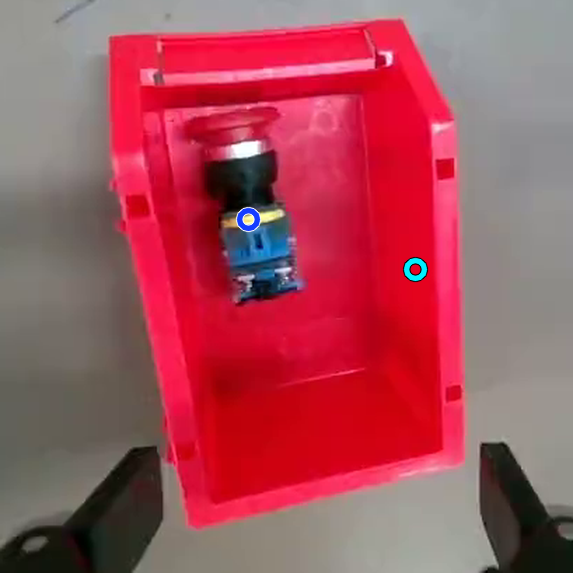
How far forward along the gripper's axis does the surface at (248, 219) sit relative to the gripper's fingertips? About 0.071 m.
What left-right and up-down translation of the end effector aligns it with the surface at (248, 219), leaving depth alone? You'd go 0.035 m left and 0.063 m up.
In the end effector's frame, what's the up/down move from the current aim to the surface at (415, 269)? 0.043 m up relative to the gripper axis.
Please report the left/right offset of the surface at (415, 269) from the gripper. I'd say 0.032 m right.
